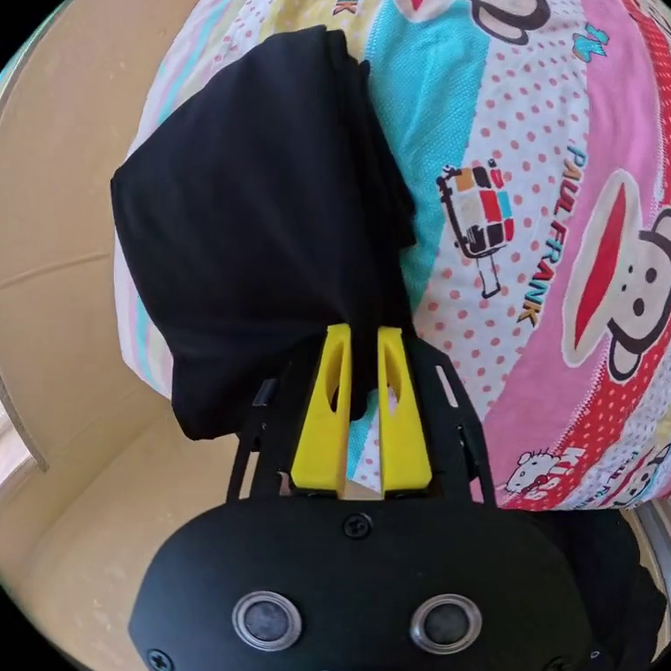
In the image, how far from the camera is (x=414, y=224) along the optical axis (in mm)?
185

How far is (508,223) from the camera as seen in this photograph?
16.5 centimetres

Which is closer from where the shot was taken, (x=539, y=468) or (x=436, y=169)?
(x=436, y=169)

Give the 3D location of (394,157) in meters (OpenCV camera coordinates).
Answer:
(0.043, -0.144, 0.168)

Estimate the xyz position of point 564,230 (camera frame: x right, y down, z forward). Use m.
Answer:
(0.206, -0.097, 0.152)

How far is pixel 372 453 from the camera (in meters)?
0.27

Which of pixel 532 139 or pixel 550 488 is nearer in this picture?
pixel 532 139

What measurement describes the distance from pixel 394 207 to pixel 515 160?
120 mm

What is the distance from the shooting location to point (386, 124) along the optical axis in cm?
15.9

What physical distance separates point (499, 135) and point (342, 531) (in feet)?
0.88

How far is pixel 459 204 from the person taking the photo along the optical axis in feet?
0.56

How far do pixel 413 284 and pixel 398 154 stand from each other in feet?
0.37

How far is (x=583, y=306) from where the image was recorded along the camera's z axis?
170mm

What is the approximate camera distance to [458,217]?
17.4cm

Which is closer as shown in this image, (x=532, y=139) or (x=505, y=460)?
(x=532, y=139)

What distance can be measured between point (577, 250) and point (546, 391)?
15.4 cm

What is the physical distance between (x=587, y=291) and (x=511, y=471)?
0.24m

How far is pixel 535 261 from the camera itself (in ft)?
0.56

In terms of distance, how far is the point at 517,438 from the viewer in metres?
0.23

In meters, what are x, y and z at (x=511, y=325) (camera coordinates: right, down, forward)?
(0.166, -0.010, 0.198)

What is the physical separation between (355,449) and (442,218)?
0.26m
